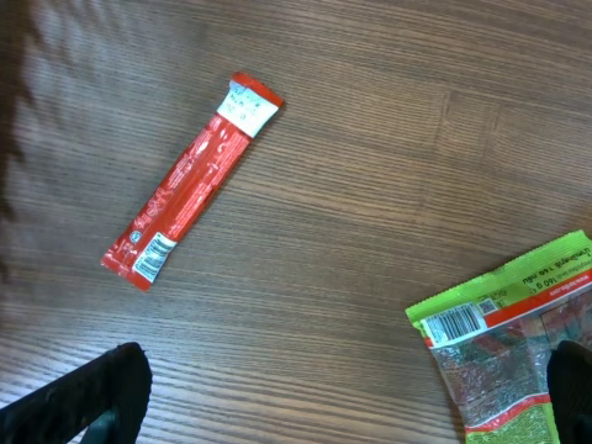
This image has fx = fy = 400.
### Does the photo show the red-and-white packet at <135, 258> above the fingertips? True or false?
True

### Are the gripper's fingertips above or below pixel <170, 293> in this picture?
Below

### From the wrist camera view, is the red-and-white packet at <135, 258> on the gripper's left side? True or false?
True

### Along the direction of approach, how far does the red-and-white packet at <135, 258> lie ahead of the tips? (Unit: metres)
~0.147 m

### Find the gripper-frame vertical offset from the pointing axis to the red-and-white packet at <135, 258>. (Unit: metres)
Down by 0.060 m

